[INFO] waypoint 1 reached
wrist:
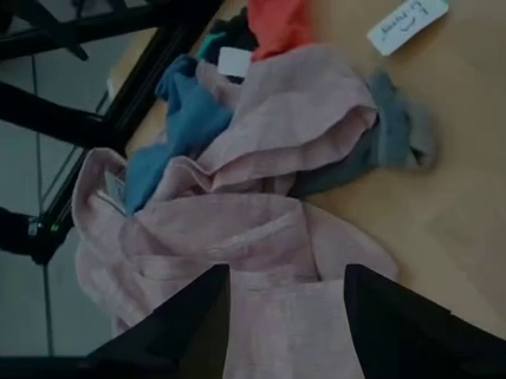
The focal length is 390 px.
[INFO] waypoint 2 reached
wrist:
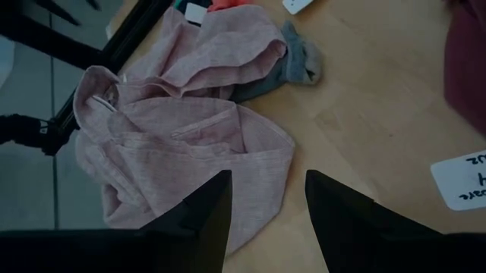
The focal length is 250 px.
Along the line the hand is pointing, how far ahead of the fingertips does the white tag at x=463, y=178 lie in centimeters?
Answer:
5.6 cm
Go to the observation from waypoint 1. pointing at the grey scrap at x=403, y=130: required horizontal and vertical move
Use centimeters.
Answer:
right by 8.7 cm, up by 2.0 cm
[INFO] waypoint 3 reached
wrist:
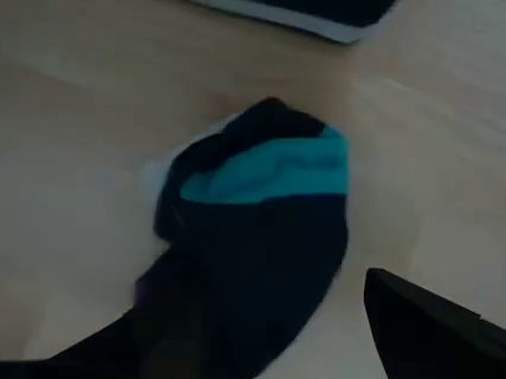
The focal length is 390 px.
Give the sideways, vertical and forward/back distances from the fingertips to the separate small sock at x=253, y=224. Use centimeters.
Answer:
left by 0.9 cm, up by 0.5 cm, forward by 2.9 cm
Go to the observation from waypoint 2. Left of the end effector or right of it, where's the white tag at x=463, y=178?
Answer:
right
